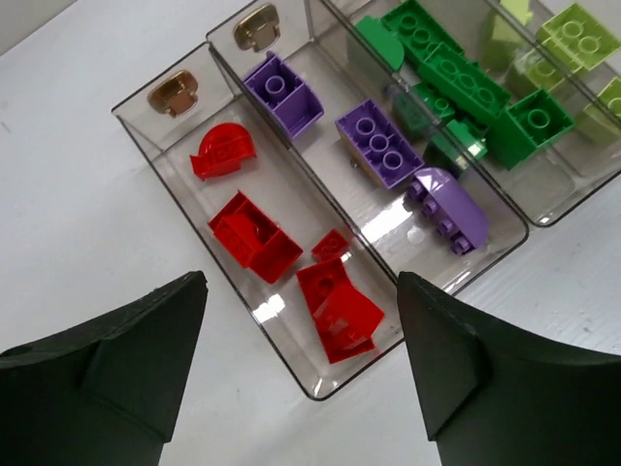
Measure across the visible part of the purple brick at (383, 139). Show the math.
True size: about 3.5 cm
Opposite edges: (359, 160), (397, 129)
Size in pixels = sqrt((397 - 359)^2 + (160 - 129)^2) = 49 px
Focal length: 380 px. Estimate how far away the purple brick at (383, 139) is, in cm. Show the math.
Depth = focal length * true size / size in pixels = 380 * 3.5 / 49 = 27.1 cm
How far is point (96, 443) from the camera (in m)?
0.078
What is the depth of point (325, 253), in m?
0.272
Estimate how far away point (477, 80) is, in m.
0.268
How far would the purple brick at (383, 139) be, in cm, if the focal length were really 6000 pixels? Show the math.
Depth = focal length * true size / size in pixels = 6000 * 3.5 / 49 = 428.6 cm
